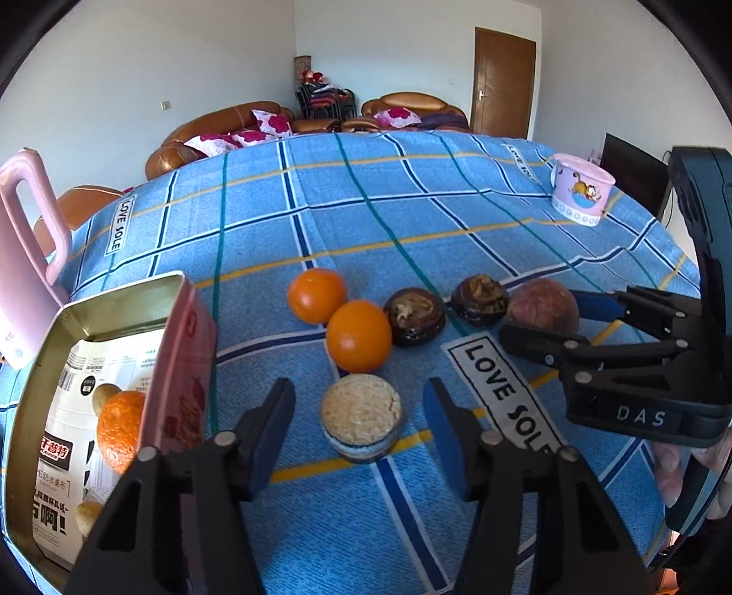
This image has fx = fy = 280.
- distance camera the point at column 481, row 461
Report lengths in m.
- Looks like 0.066m.
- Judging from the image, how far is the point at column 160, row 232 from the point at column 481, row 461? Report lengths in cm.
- Approximately 34.4cm.
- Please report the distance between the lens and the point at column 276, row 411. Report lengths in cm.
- Maybe 9.0cm.
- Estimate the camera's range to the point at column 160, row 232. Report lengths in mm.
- 249mm from the camera.
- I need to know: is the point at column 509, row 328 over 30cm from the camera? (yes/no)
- No
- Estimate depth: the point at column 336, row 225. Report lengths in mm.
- It's 253mm away.
